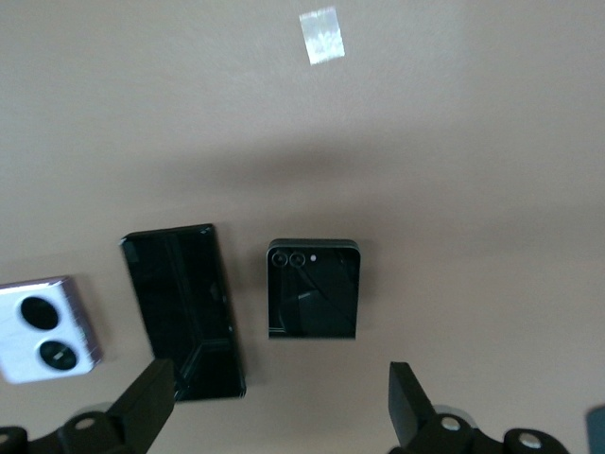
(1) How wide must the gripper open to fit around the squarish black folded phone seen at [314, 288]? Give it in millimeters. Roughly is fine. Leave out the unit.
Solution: 70
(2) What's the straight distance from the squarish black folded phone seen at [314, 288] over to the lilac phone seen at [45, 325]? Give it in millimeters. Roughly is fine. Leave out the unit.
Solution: 217
